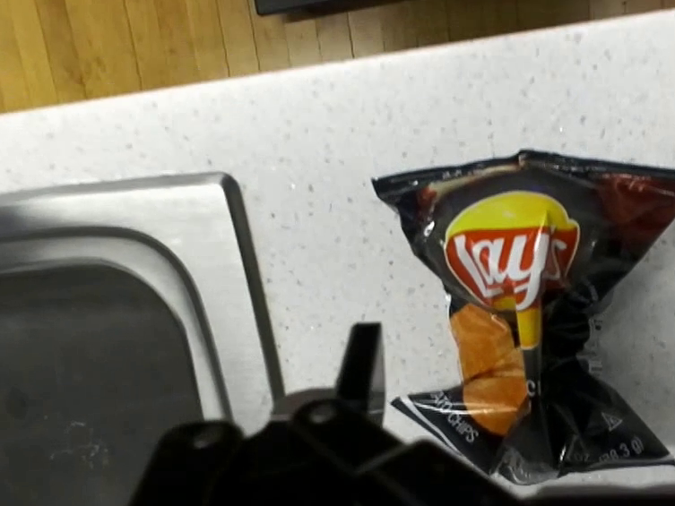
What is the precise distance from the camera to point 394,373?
327 millimetres

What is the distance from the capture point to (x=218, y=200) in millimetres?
333

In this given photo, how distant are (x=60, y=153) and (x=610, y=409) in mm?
294

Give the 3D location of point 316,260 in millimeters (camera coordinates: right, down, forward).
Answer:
(-9, 4, 328)

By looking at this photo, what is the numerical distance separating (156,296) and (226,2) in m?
1.00

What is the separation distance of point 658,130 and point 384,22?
0.96m

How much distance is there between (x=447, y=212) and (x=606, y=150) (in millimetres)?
85

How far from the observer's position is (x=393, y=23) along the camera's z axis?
1.15m

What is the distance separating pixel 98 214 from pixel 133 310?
17.3cm

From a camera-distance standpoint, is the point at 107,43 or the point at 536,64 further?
the point at 107,43

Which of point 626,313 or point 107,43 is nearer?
point 626,313

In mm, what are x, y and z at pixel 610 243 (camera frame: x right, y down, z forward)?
(104, -4, 239)

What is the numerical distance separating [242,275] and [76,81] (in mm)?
1162

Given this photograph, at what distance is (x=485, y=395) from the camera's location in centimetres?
27.3

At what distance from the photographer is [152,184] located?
344 millimetres

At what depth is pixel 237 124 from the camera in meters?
0.33

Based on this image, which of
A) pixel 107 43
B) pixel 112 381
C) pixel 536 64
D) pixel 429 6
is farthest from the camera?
pixel 107 43

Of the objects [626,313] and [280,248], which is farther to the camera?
[280,248]

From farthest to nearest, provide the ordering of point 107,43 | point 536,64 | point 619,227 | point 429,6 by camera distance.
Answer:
point 107,43
point 429,6
point 536,64
point 619,227

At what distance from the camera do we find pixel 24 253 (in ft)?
1.24

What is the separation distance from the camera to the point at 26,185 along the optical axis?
0.37m

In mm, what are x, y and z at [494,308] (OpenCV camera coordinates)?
(62, 22, 252)

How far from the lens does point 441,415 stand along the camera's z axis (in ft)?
0.99
